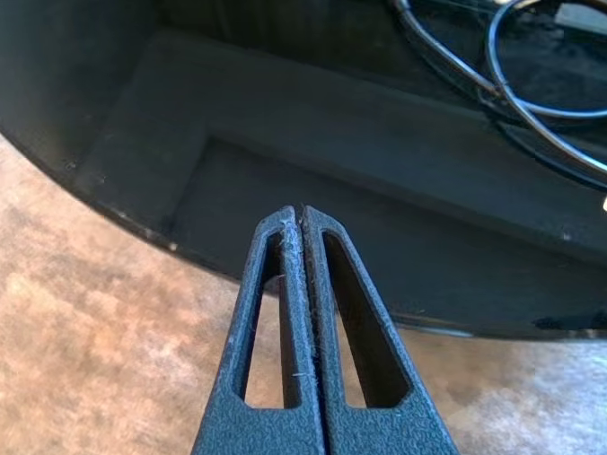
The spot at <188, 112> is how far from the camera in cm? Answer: 32.7 cm
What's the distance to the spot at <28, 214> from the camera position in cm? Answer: 78.3 cm
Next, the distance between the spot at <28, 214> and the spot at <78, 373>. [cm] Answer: 24.6 cm
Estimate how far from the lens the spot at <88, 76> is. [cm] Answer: 33.8 cm
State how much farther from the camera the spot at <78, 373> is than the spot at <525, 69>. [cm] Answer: 36.6 cm
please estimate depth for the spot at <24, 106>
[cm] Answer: 33.0 cm
